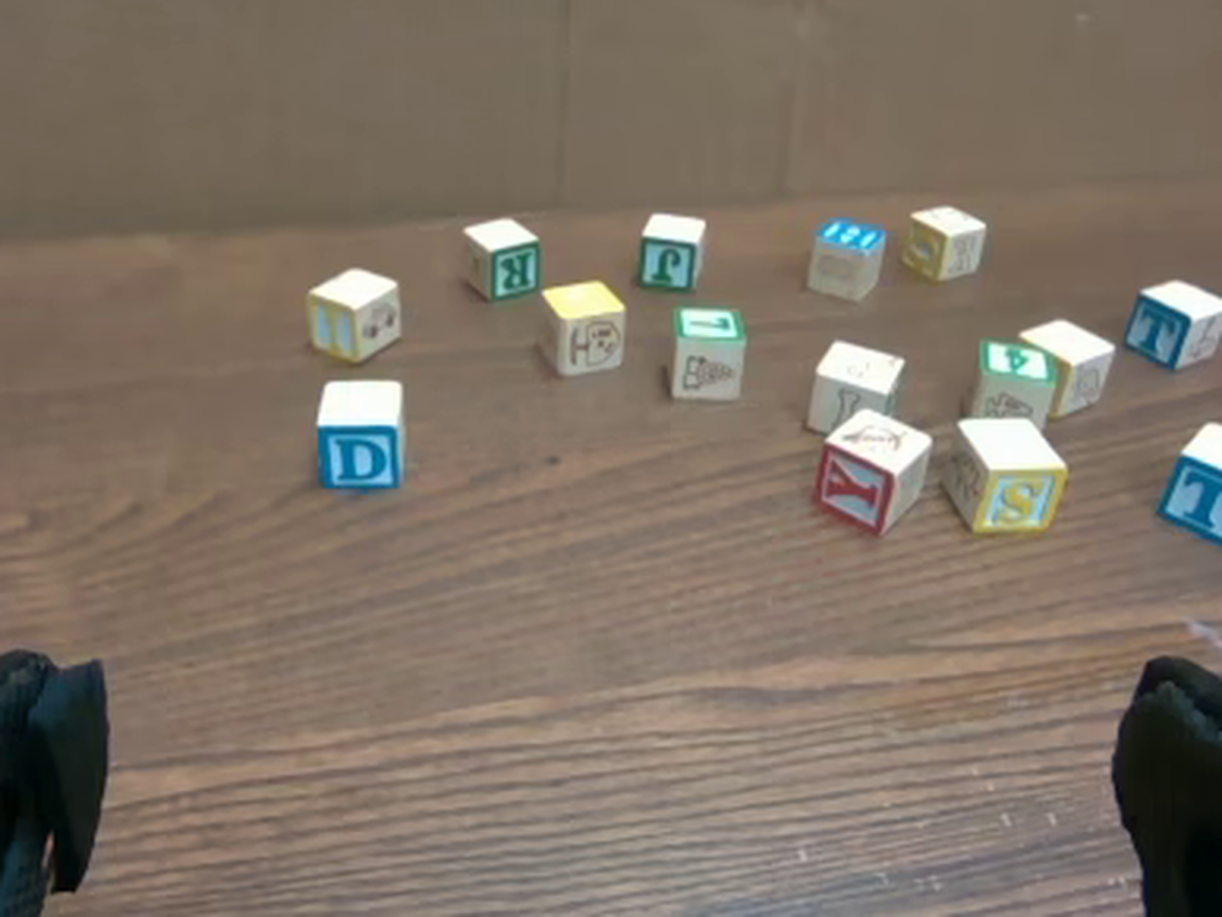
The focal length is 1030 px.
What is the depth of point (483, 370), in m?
0.470
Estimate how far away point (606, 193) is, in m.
0.640
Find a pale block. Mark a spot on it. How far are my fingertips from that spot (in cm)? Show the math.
Where the fingertips would meet: at (562, 715), depth ≈ 9.5 cm
Pale block: at (873, 449), depth ≈ 37.2 cm
Forward = object depth - fingertip depth = 37.2 - 9.5 = 27.7 cm
Right of the fingertips ≈ 11.0 cm
Down from the fingertips ≈ 0.1 cm
Distance = √(forward² + right² + down²) = √(27.7² + 11.0² + 0.1²) = 29.8 cm
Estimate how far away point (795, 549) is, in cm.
37.0
